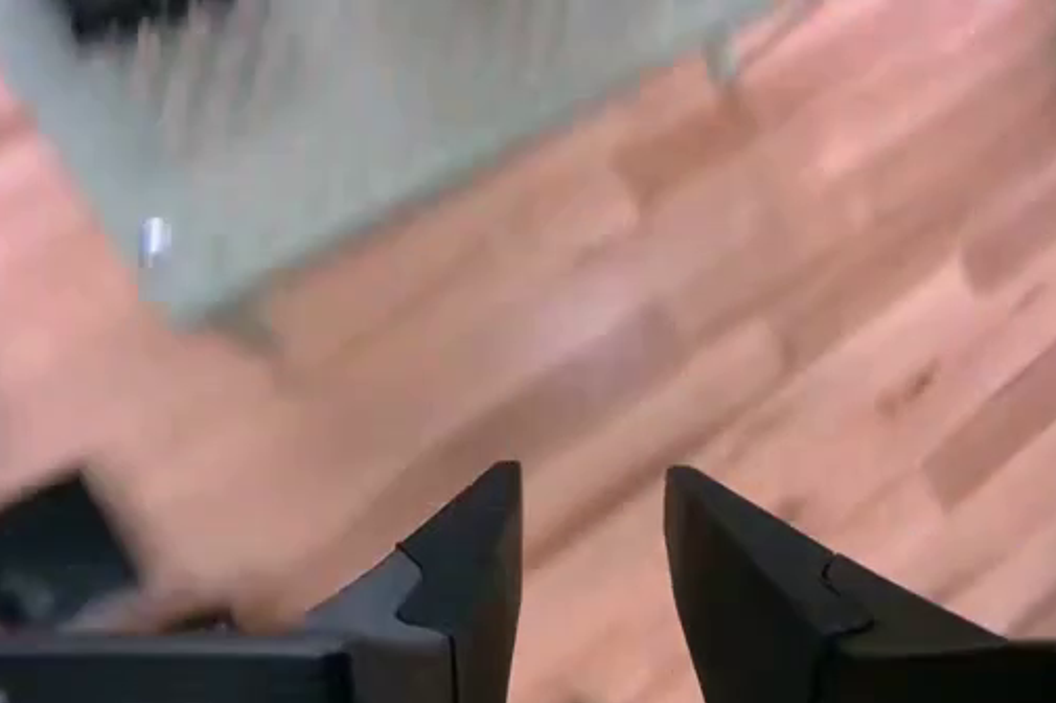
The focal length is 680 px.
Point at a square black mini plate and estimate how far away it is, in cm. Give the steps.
Position in the image: (40, 557)
Edge pixels: (13, 506), (70, 620)
Apparent size = sqrt((70 - 13)^2 + (620 - 506)^2) = 127 px
Actual size ≈ 5.7 cm
Depth = focal length * actual size / apparent size = 680 * 5.7 / 127 = 30.5 cm
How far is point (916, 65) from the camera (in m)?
0.43
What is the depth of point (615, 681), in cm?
37.0
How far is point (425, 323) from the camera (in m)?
0.35
